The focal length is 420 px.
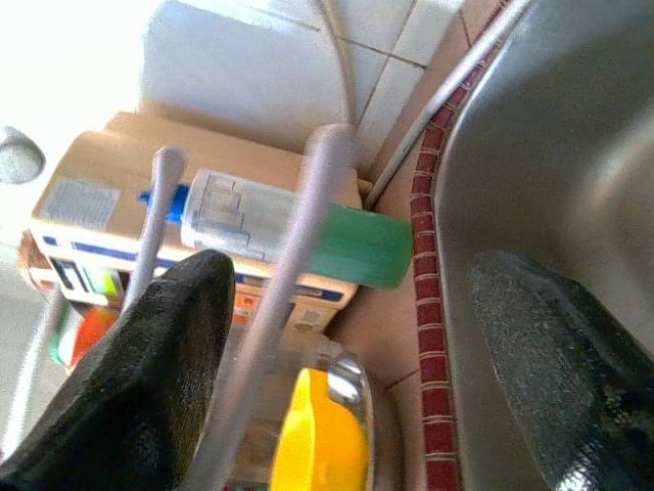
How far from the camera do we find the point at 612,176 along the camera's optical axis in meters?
0.310

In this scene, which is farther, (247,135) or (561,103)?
(247,135)

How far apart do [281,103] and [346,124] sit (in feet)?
0.229

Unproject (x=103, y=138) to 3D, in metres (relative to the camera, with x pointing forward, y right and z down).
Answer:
(0.363, -0.196, -0.090)

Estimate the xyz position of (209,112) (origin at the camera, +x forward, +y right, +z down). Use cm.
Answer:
(43.7, -12.2, -13.7)

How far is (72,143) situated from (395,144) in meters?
0.291

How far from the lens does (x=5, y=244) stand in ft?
2.159

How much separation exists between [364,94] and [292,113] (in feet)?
0.252

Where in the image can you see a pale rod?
(295, 225)

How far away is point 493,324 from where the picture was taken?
91 millimetres

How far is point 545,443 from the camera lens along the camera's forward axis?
0.071 m

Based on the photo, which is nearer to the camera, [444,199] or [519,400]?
[519,400]

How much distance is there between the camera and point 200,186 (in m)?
0.288

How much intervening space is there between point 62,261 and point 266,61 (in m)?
0.253

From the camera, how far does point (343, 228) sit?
0.999 feet

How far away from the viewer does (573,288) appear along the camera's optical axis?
0.234 ft

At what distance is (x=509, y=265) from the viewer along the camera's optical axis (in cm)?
8.7

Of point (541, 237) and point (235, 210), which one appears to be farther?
point (541, 237)
